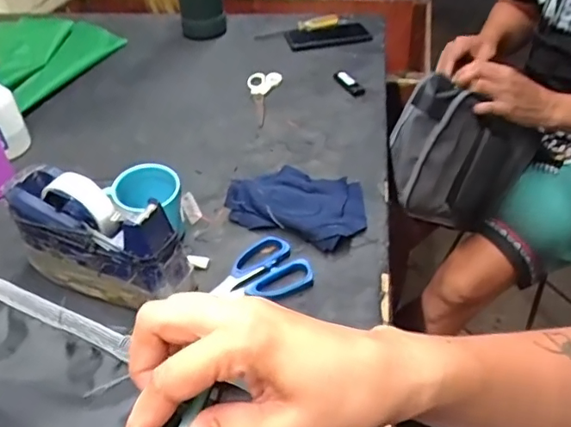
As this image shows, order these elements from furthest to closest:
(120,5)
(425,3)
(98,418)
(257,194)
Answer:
(120,5) → (425,3) → (257,194) → (98,418)

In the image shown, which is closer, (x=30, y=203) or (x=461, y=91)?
(x=30, y=203)

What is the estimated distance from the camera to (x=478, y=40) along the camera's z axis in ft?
3.12

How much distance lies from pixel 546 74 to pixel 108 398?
2.904 ft

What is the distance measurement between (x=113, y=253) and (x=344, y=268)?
24.7cm

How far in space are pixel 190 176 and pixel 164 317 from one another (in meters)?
0.52

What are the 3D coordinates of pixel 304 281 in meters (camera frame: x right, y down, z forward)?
(0.021, 0.075, 0.589)

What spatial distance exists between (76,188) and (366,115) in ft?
1.52

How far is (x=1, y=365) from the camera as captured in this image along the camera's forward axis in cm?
28.7

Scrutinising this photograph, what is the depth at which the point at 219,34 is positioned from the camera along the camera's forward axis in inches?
43.67

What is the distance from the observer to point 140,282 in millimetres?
550

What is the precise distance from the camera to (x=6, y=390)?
0.912ft

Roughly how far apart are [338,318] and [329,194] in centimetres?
19.4

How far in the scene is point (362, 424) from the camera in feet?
0.76

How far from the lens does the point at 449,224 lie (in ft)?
3.08

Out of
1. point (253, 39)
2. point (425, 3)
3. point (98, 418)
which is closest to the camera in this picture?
point (98, 418)

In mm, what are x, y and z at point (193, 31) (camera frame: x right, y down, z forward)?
(-190, -375, 1110)

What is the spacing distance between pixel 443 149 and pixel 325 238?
0.32 meters

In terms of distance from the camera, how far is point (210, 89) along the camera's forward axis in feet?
2.98

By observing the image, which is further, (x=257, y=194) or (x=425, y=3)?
(x=425, y=3)

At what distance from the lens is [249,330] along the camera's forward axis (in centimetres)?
22.1

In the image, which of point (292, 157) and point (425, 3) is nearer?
point (292, 157)

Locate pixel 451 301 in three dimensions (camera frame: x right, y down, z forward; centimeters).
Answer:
(28.1, 14.9, 90.9)
